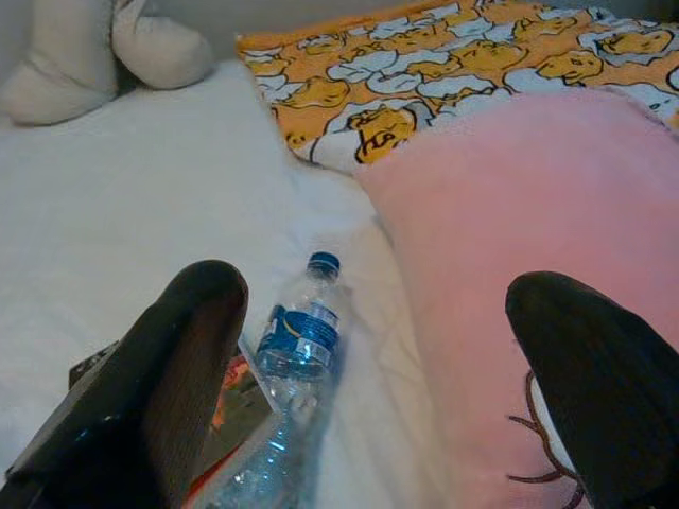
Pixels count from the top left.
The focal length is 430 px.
From the lens, the point at 62,366 is about 402 millimetres away.
Measured from the camera, the point at 305,427 is 313 millimetres away.
In camera coordinates, the point at 382,390 has a depth of 336 millimetres.
